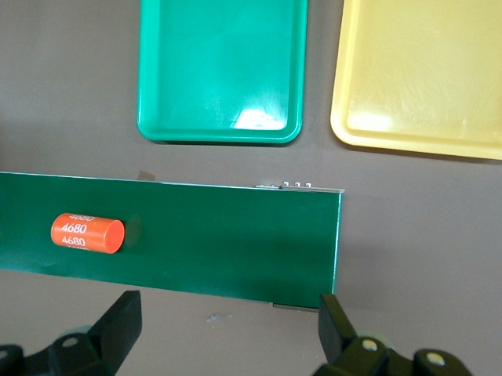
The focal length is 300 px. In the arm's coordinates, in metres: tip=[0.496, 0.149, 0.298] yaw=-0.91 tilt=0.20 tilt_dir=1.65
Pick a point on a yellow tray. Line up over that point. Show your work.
Yellow tray: pixel (419, 77)
Spot straight below the gripper: (274, 234)
Gap right in the picture ≈ 0.202 m
Gap up in the picture ≈ 0.211 m
Picture right, in the arm's axes = (cos(yaw), sin(yaw)) = (cos(-0.91), sin(-0.91)) = (0.614, -0.790)
Picture up, in the arm's axes = (-sin(yaw), cos(yaw)) = (0.790, 0.614)
Move = gap right × picture right + gap up × picture up = 0.202 × (0.614, -0.790) + 0.211 × (0.790, 0.614) = (0.291, -0.030) m
New position = tip + move = (0.496, 0.149) + (0.291, -0.030) = (0.787, 0.119) m
Distance to move = √(0.291² + (-0.030)²) = 0.293 m
Lined up already (within 0.02 m)? 0.293 ≥ 0.02, so no
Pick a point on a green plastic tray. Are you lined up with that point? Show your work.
Green plastic tray: pixel (222, 62)
Spot straight below the gripper: (274, 234)
Gap right in the picture ≈ -0.082 m
Gap up in the picture ≈ 0.255 m
Picture right, in the arm's axes = (cos(yaw), sin(yaw)) = (cos(-0.91), sin(-0.91)) = (0.614, -0.790)
Picture up, in the arm's axes = (-sin(yaw), cos(yaw)) = (0.790, 0.614)
Move = gap right × picture right + gap up × picture up = -0.082 × (0.614, -0.790) + 0.255 × (0.790, 0.614) = (0.151, 0.221) m
New position = tip + move = (0.496, 0.149) + (0.151, 0.221) = (0.647, 0.370) m
Distance to move = √(0.151² + 0.221²) = 0.268 m
Lined up (within 0.02 m)? 0.268 ≥ 0.02, so no
